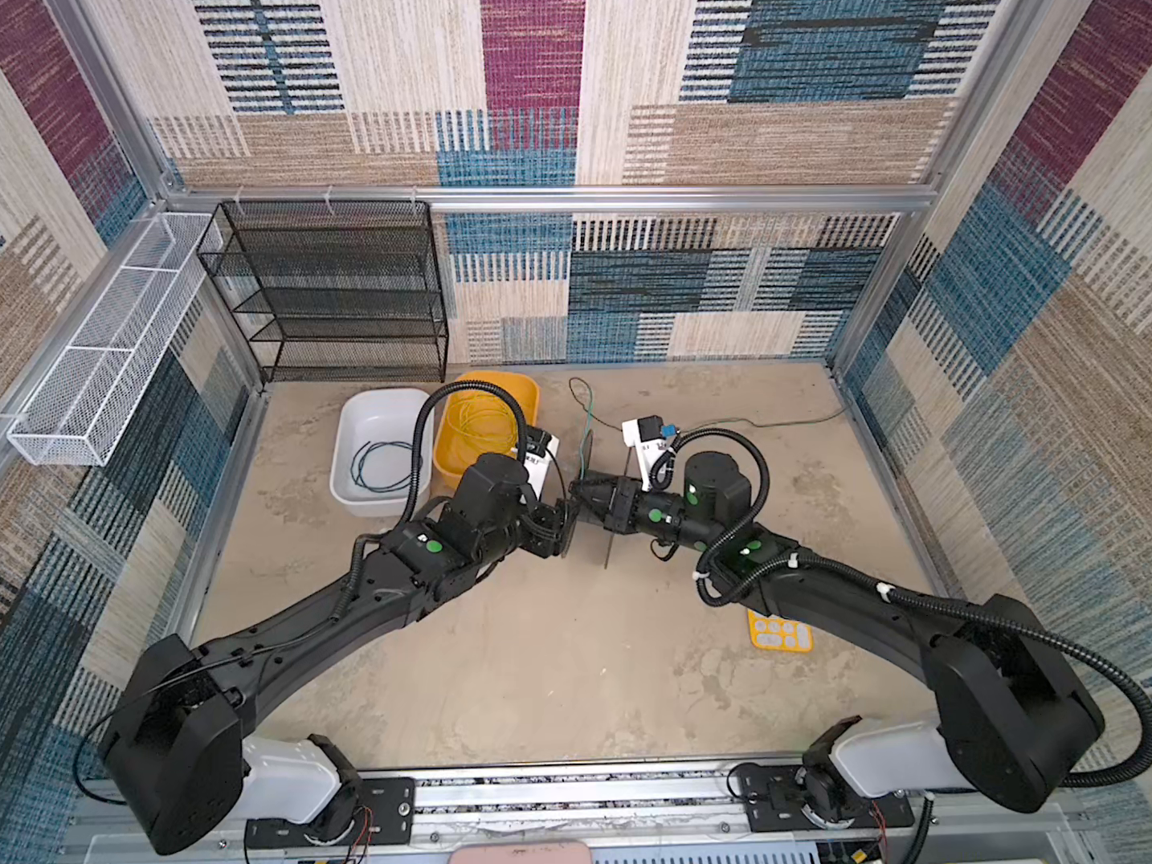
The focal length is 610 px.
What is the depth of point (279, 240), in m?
1.043
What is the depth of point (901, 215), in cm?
103.8
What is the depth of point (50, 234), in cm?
73.9
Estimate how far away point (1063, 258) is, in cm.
75.3
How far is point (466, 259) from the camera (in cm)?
109.3
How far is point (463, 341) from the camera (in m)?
1.228
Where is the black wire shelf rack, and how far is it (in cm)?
(324, 289), 112.3 cm
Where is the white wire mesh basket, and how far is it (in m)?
(77, 411), 0.716 m
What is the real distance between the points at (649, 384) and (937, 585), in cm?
58.8
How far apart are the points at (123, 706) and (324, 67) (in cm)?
79.5
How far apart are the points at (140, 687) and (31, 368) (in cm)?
46.7
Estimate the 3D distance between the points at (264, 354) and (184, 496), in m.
0.343
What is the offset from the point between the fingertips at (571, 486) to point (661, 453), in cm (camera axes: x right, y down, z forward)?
10.6, -4.6, -5.7
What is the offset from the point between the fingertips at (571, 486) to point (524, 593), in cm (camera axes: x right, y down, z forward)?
-6.3, 17.9, 13.4
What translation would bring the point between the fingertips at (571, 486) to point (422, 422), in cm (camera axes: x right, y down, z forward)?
-17.0, -8.3, -15.9
